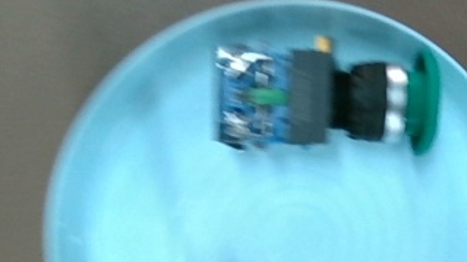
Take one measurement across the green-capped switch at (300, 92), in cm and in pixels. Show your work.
Actual span ≈ 7.6 cm
Edge pixels: (220, 90), (439, 98)
Span in pixels = √((439 - 220)² + (98 - 90)²) = 219 px
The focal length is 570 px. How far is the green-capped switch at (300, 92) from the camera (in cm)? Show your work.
Distance from the camera = focal length · actual span / span in pixels = 570 · 7.6 / 219 = 19.8 cm
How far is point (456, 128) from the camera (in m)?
0.224
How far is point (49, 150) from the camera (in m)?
0.219
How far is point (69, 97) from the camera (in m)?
0.216
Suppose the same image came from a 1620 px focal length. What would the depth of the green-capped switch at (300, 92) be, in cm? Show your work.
Distance from the camera = focal length · actual span / span in pixels = 1620 · 7.6 / 219 = 56.2 cm
